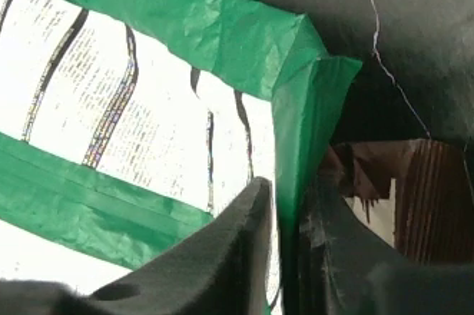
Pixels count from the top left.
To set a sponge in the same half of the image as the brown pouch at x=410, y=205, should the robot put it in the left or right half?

Right.

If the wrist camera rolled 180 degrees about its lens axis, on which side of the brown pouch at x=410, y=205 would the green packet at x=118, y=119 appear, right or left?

Right.

